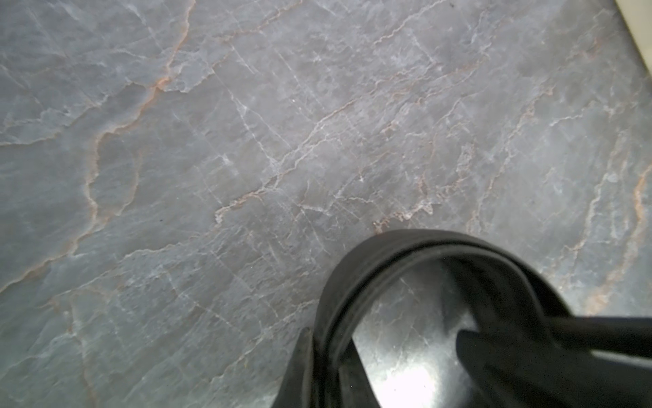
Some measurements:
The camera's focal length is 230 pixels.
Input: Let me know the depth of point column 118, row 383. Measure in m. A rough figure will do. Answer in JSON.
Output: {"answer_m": 0.09}
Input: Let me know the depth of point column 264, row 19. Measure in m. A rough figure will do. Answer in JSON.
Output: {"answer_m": 0.13}
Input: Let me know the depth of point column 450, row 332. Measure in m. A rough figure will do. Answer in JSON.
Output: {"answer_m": 0.12}
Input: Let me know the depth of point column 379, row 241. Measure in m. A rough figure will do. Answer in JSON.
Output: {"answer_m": 0.11}
